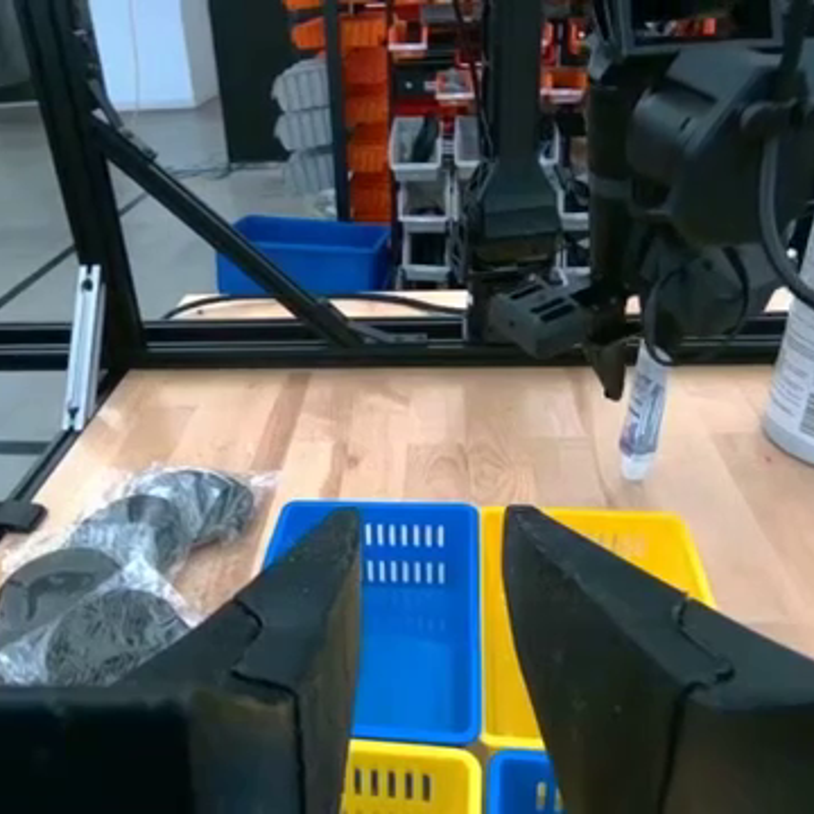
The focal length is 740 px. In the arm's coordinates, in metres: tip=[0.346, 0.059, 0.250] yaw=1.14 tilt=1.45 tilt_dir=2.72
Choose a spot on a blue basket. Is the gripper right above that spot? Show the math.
Blue basket: at (417, 690)
Going straight down, the gripper lands: below the picture
Error right in the picture ≈ 0.001 m
Error up in the picture ≈ 0.182 m
Picture right, in the arm's axes = (cos(yaw), sin(yaw)) = (cos(1.14), sin(1.14)) = (0.418, 0.909)
Picture up, in the arm's axes = (-sin(yaw), cos(yaw)) = (-0.909, 0.418)
Move = error right * picture right + error up * picture up = 0.001 * (0.418, 0.909) + 0.182 * (-0.909, 0.418) = (-0.165, 0.077) m
Target = tip + move = (0.346, 0.059) + (-0.165, 0.077) = (0.181, 0.136) m
Distance to move = sqrt((-0.165)^2 + 0.077^2) = 0.182 m
Lined up (within 0.02 m)? 0.182 >= 0.02, so no
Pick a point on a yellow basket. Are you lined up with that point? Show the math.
Yellow basket: at (650, 534)
Going straight down, the gripper lands: below the picture
Error right in the picture ≈ 0.135 m
Error up in the picture ≈ 0.238 m
Picture right, in the arm's axes = (cos(yaw), sin(yaw)) = (cos(1.14), sin(1.14)) = (0.418, 0.909)
Picture up, in the arm's axes = (-sin(yaw), cos(yaw)) = (-0.909, 0.418)
Move = error right * picture right + error up * picture up = 0.135 * (0.418, 0.909) + 0.238 * (-0.909, 0.418) = (-0.160, 0.222) m
Target = tip + move = (0.346, 0.059) + (-0.160, 0.222) = (0.186, 0.281) m
Distance to move = sqrt((-0.160)^2 + 0.222^2) = 0.274 m
Lined up (within 0.02 m)? 0.274 >= 0.02, so no
